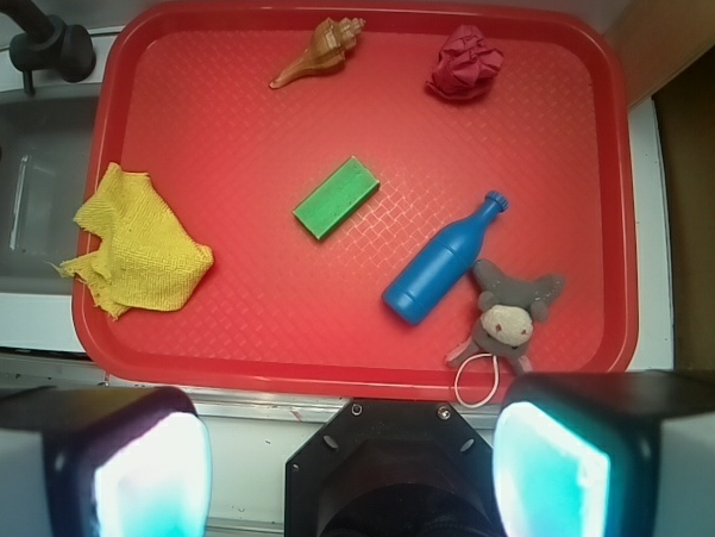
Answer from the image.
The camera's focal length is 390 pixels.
distance from camera to the orange-red tray at (x=239, y=312)? I need it in cm. Round it.
28cm
What is the distance between the spot at (x=654, y=141) and the blue bottle at (x=443, y=260), measured point to point? I need it in cm. Round it.
21cm
How far are the green block at (x=336, y=197) and the spot at (x=273, y=136) from each other? I need it in cm. Round it.
7cm
